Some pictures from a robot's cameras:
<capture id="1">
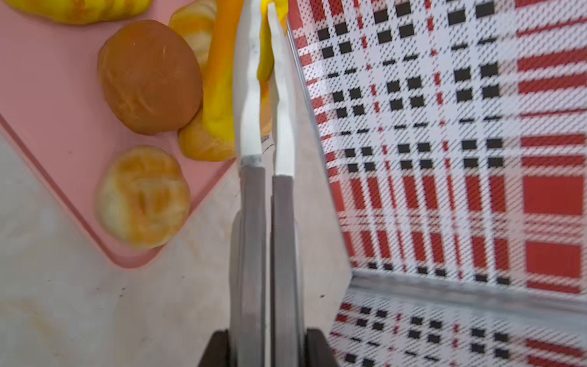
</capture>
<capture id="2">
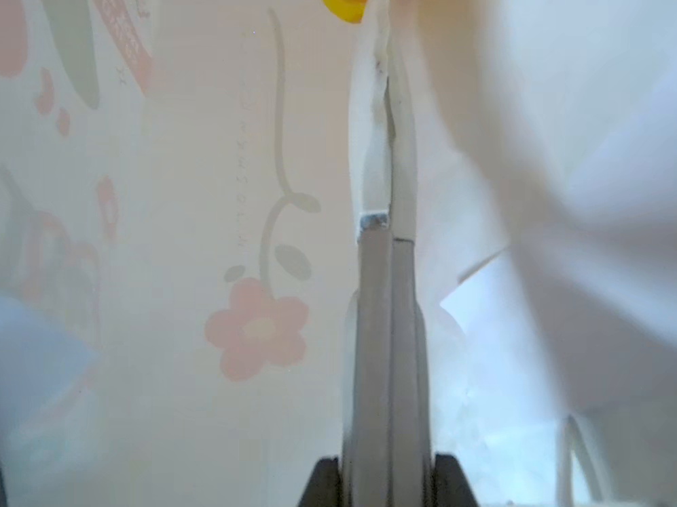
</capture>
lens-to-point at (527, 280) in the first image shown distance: 62.3 cm
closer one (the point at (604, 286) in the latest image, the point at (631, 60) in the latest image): The point at (631, 60) in the latest image
